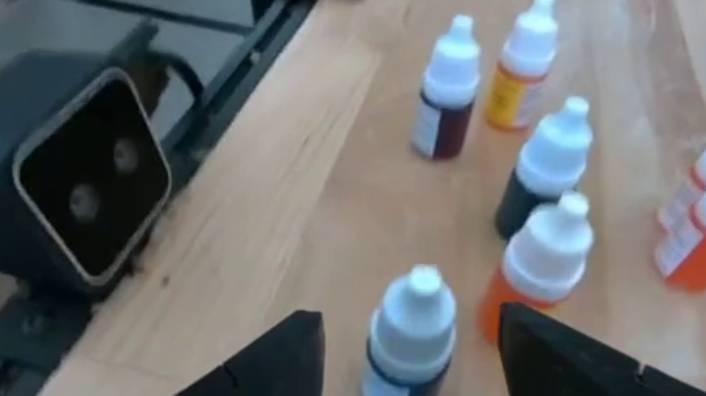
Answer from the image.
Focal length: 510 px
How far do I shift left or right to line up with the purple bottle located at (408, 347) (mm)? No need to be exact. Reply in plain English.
Taken left-right from the claw, the purple bottle located at (408, 347) is located 2 mm to the left.
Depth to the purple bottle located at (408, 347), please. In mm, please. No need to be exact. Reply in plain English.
Looking through the camera, the purple bottle located at (408, 347) is about 95 mm away.
